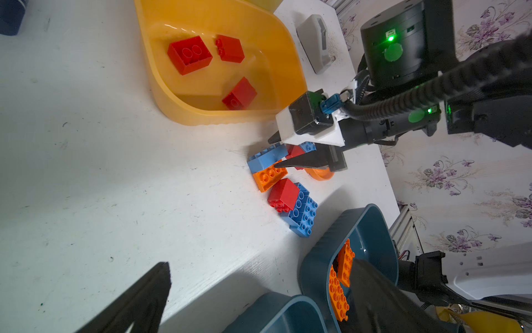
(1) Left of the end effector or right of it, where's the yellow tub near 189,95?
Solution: left
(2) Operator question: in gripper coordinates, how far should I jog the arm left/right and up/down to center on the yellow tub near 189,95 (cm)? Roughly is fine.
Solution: left 10; up 5
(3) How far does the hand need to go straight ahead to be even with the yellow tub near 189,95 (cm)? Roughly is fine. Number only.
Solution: 21
